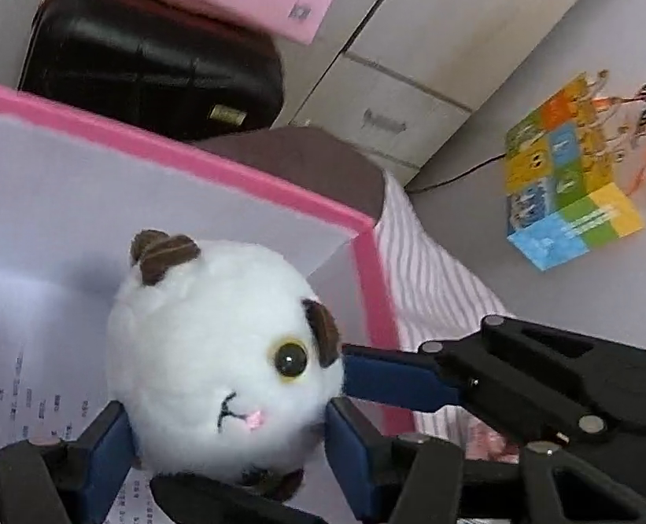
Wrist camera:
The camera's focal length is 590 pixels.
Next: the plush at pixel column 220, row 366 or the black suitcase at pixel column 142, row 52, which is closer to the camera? It's the plush.
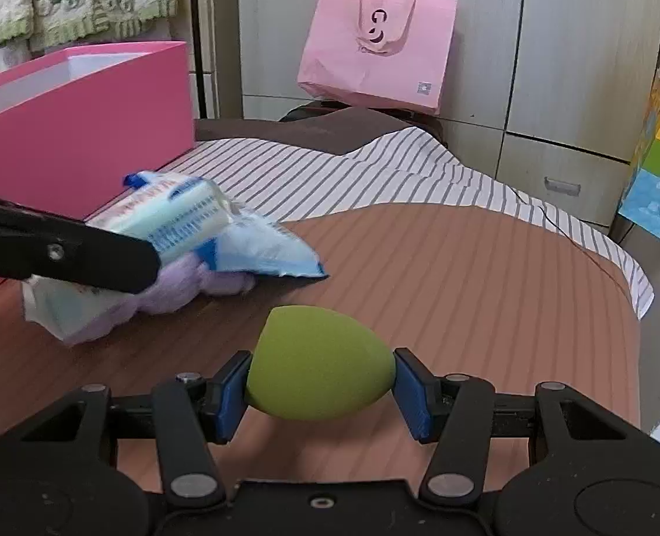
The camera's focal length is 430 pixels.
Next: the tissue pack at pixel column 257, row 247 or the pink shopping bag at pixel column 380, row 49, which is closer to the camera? It's the tissue pack.
